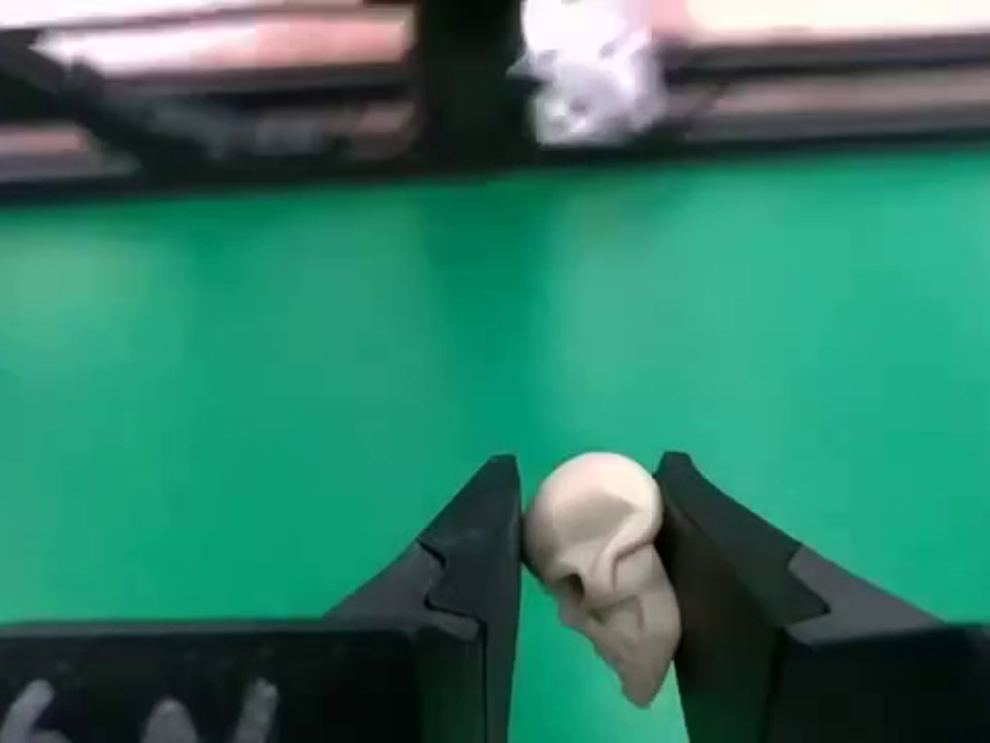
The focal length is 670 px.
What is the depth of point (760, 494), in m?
0.246
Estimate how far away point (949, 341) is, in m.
0.278
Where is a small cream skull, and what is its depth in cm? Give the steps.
Position in the image: (597, 562)
Edge pixels: (548, 590), (664, 571)
Apparent size = √((664 − 548)² + (590 − 571)²) = 118 px
Actual size ≈ 1.6 cm
Distance from the camera = focal length × actual size ÷ apparent size = 670 × 1.6 ÷ 118 = 9.1 cm
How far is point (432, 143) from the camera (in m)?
0.305
